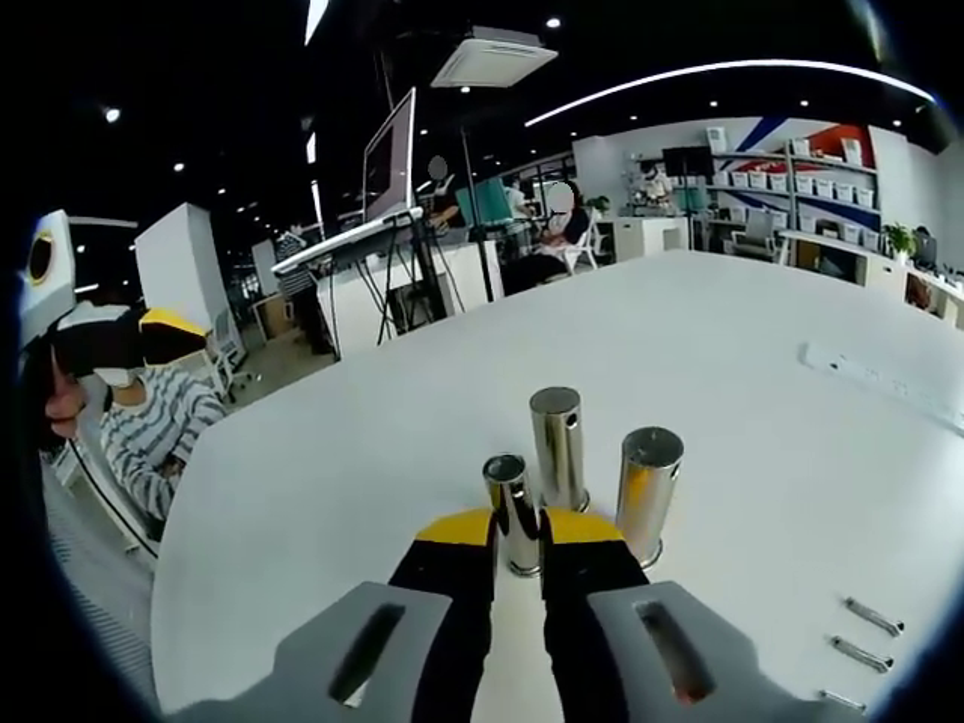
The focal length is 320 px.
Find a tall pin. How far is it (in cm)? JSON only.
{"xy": [558, 443], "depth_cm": 11.7}
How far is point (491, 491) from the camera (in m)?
0.100
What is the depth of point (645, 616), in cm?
4.3
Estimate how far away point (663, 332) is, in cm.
30.7
